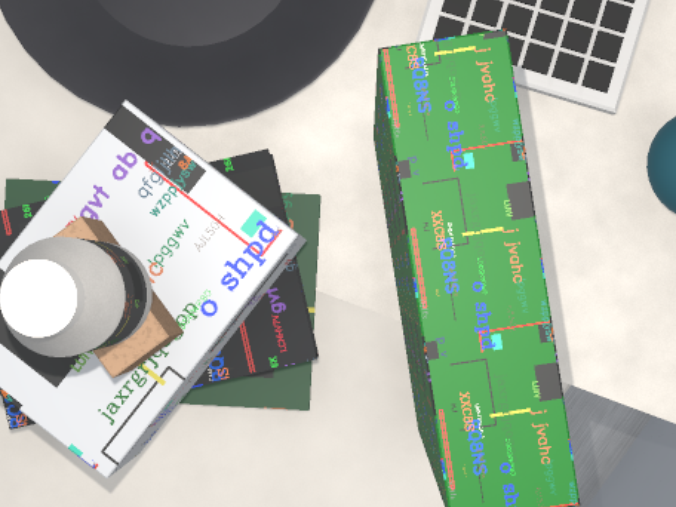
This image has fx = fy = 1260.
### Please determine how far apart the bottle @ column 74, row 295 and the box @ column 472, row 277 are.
15.2 cm

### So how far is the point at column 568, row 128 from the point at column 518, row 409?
34.3 cm

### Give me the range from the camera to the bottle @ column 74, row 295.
48.4 cm

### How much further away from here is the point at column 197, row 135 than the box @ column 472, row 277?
30.9 cm

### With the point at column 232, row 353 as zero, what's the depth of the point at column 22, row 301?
-25.5 cm

